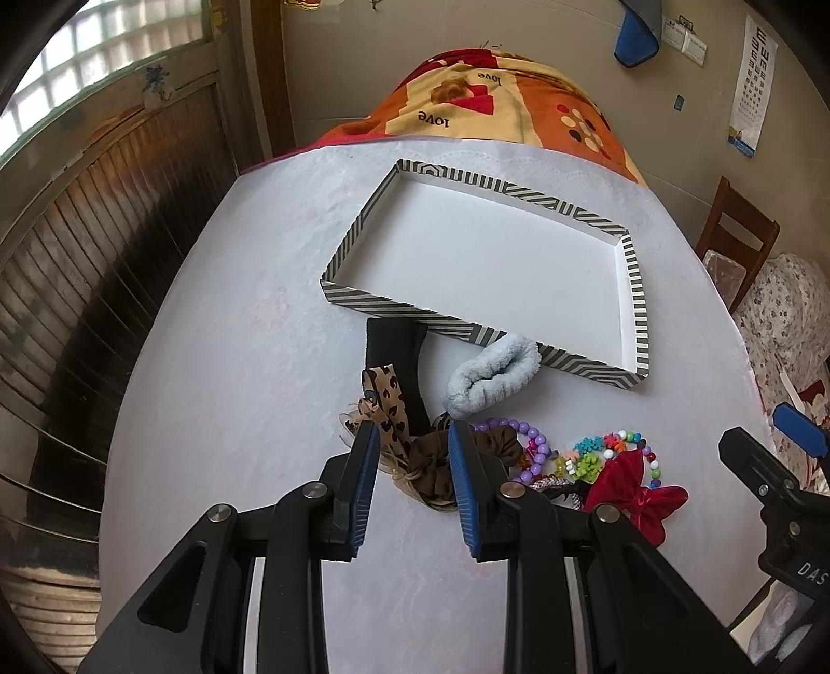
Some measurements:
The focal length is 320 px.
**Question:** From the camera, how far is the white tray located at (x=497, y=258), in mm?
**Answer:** 357 mm.

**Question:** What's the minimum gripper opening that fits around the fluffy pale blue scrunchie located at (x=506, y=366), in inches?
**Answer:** 1.5 in, roughly.

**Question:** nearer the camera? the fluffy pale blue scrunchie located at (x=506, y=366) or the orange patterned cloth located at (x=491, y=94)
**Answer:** The fluffy pale blue scrunchie, by the look of it.

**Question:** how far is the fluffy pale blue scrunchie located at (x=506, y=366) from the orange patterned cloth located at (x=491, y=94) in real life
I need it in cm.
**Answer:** Around 56.5 cm, point to point.

